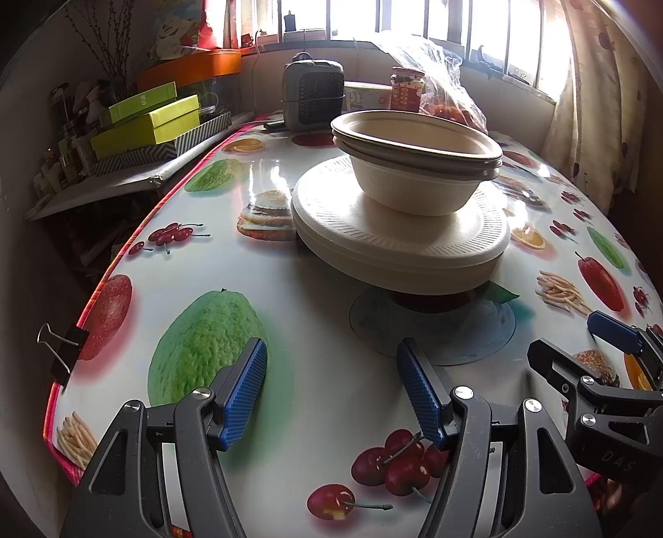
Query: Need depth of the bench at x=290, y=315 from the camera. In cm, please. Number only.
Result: 14.2
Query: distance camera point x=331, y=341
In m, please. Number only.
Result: 0.130
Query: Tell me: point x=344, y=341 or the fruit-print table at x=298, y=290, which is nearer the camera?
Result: point x=344, y=341
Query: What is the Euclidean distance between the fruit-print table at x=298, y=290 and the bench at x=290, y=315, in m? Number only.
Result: 0.018
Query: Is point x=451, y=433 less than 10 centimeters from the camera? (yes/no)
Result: yes
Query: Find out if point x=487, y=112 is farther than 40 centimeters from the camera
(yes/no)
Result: yes
